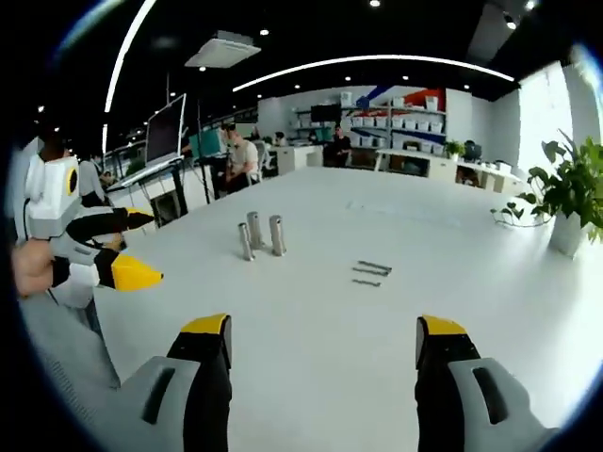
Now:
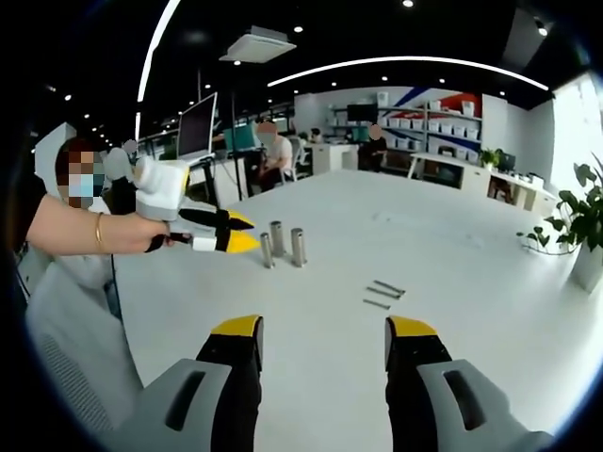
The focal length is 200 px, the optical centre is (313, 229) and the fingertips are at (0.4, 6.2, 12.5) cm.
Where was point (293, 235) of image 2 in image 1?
[271, 224]
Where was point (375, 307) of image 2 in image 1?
[363, 286]
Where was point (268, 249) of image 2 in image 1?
[246, 240]
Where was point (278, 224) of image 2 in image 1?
[255, 214]
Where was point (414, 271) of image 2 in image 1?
[395, 251]
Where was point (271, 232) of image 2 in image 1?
[249, 222]
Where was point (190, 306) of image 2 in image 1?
[166, 303]
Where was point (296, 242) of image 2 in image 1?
[275, 230]
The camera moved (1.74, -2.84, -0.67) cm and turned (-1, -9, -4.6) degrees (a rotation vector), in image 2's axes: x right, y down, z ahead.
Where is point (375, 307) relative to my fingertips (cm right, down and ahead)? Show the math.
Same point in image 1: (363, 286)
Lens distortion: too large to triangulate
Depth by eye ~ 24.8 cm
Right of the camera ~ 8.4 cm
Down from the camera ~ 10.5 cm
Offset = (right, down, depth) - fingertips = (8.4, 10.5, 24.8) - (0.4, 6.2, 12.5) = (8.0, 4.3, 12.3) cm
Between the fingers? no
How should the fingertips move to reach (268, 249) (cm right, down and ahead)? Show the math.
Same point in image 1: (246, 240)
Lens distortion: small
With the camera's turn undone = (246, 240) rotated by (1, 9, 4.6) degrees = (279, 232)
Shift in y = 232 - 249 = -17 px
Pixels from centre = 232 - 229 = 3 px
Depth = (focal length * move down - pixels from centre * move ahead) / shift = (200 * (-2.84) - 3 * (-0.67)) / (-17) = (-568 - (-2.01)) / (-17) = -565.99 / (-17) = 33.3 cm
Right of the camera ~ -7.8 cm
Down from the camera ~ 3.3 cm
Offset = (right, down, depth) - fingertips = (-7.8, 3.3, 33.3) - (0.4, 6.2, 12.5) = (-8.2, -2.9, 20.8) cm
Between the fingers? no
